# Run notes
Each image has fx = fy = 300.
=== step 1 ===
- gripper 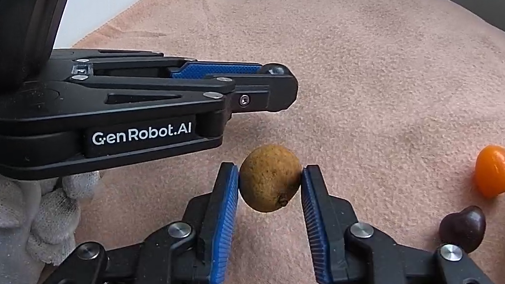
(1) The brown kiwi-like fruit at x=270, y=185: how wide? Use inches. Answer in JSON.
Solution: {"answer_in": 1.0}
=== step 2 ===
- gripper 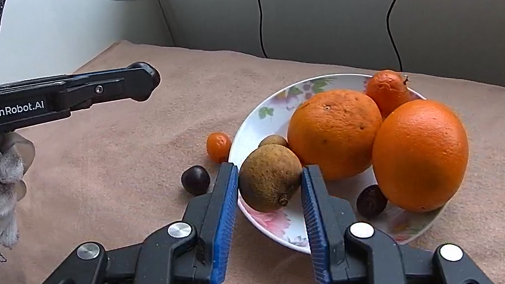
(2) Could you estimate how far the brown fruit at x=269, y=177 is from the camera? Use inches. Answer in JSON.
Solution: {"answer_in": 4.5}
